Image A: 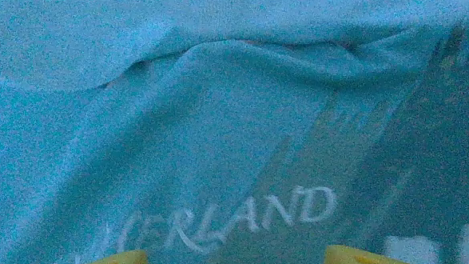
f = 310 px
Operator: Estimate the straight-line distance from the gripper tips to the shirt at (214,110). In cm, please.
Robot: 8.3
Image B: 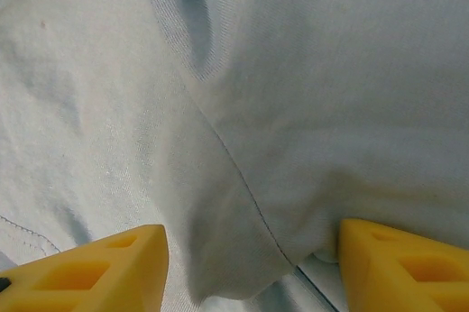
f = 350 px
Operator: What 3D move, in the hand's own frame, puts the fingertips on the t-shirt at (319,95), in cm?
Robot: 1.7 to the right; 3.5 up; 1.4 forward
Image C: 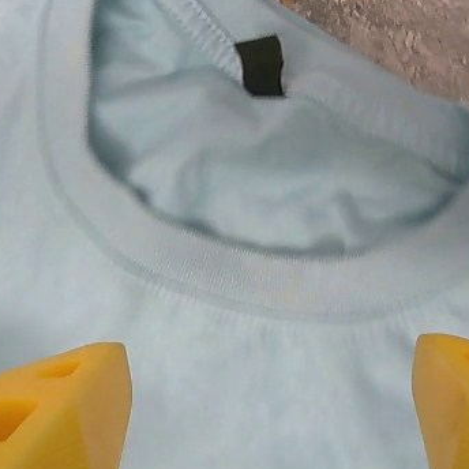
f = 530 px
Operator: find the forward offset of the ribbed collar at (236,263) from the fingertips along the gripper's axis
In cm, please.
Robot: 6.5
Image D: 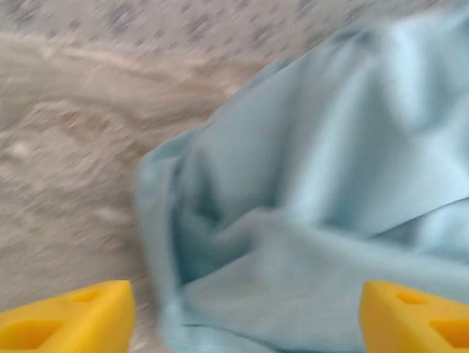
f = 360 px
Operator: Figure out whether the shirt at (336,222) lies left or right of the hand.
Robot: right
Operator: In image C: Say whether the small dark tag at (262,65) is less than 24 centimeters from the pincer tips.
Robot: Yes.
